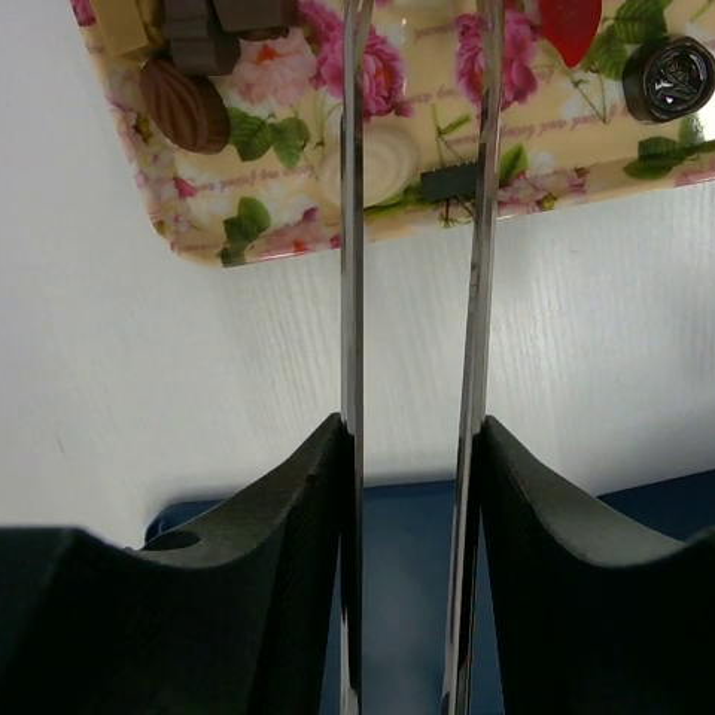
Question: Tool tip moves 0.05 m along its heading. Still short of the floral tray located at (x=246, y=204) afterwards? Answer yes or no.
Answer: Yes.

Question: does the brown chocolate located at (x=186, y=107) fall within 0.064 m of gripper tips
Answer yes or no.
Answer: No.

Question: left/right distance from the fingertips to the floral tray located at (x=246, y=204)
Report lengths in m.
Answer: 0.066 m left.

